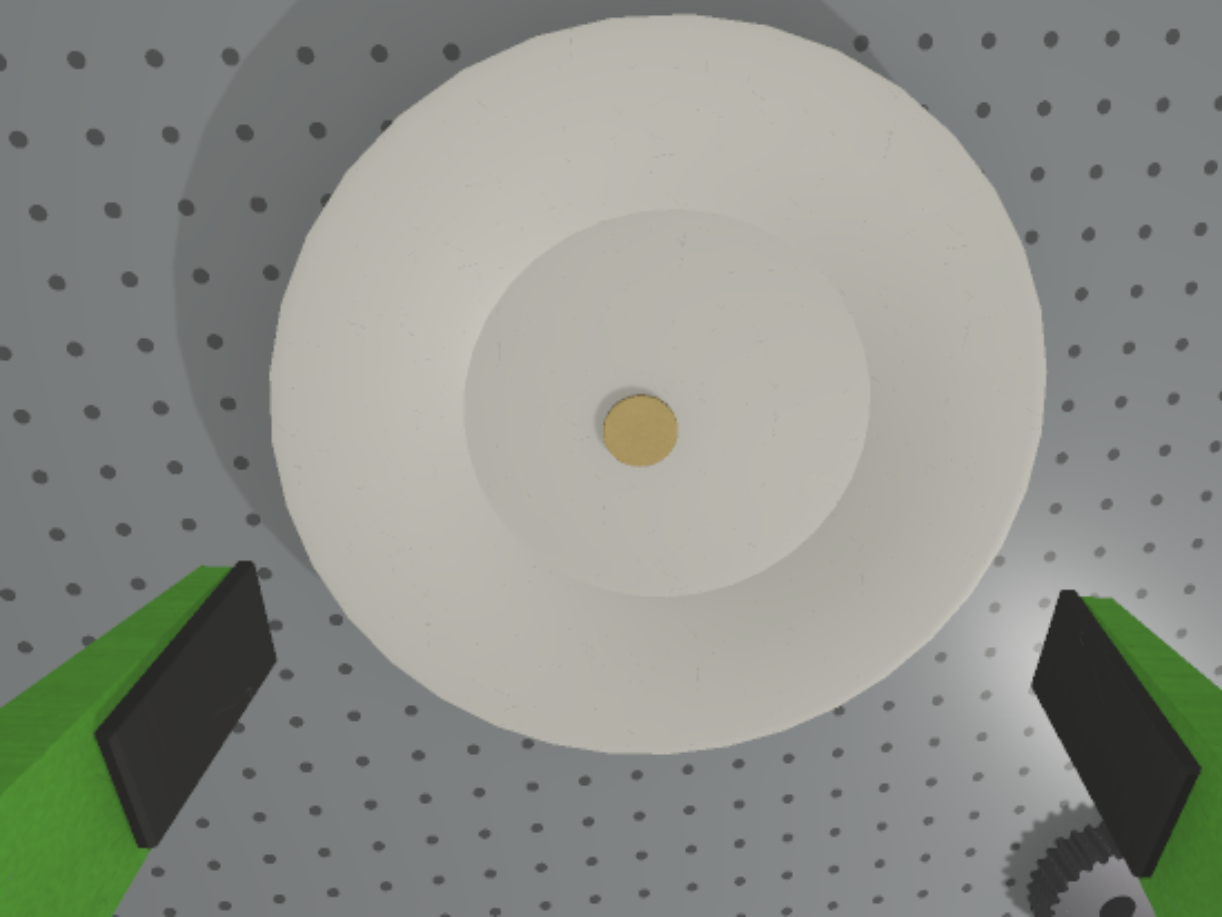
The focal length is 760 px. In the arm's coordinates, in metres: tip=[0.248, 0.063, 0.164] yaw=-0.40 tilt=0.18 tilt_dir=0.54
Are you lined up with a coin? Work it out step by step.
Coin: at (639, 430)
Going straight down, the gripper lands at: (625, 392)
Offset right in the image ≈ 0.004 m
Offset up in the image ≈ -0.009 m
Image right, in the arm's axes = (cos(yaw), sin(yaw)) = (cos(-0.40), sin(-0.40)) = (0.921, -0.389)
Image up, in the arm's axes = (-sin(yaw), cos(yaw)) = (0.389, 0.921)
Move = offset right × image right + offset up × image up = 0.004 × (0.921, -0.389) + (-0.009) × (0.389, 0.921) = (0.000, -0.010) m
Goal = tip + move = (0.248, 0.063) + (0.000, -0.010) = (0.248, 0.053) m
Length of the move = √(0.000² + (-0.010)²) = 0.010 m
Lined up (within 0.02 m)? 0.010 < 0.02, so yes
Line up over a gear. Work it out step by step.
Gear: at (1087, 880)
Going straight down, the gripper lands at: (625, 392)
Offset right in the image ≈ 0.151 m
Offset up in the image ≈ -0.162 m
Image right, in the arm's axes = (cos(yaw), sin(yaw)) = (cos(-0.40), sin(-0.40)) = (0.921, -0.389)
Image up, in the arm's axes = (-sin(yaw), cos(yaw)) = (0.389, 0.921)
Move = offset right × image right + offset up × image up = 0.151 × (0.921, -0.389) + (-0.162) × (0.389, 0.921) = (0.076, -0.208) m
Goal = tip + move = (0.248, 0.063) + (0.076, -0.208) = (0.324, -0.145) m
Length of the move = √(0.076² + (-0.208)²) = 0.221 m
Lined up to begin with (within 0.02 m)? 0.221 ≥ 0.02, so no
